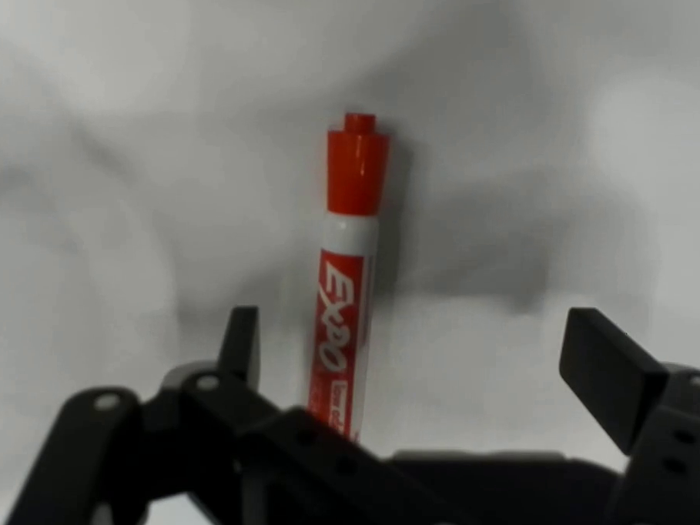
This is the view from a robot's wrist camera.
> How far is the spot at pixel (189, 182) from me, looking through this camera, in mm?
~169 mm.
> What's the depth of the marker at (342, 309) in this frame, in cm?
~16.9 cm.
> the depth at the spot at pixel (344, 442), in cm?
~9.1 cm.
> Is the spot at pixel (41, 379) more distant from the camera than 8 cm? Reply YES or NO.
YES.
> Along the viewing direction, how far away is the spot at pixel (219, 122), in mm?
~165 mm.
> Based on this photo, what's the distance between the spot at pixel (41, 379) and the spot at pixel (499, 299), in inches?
~6.0 in.
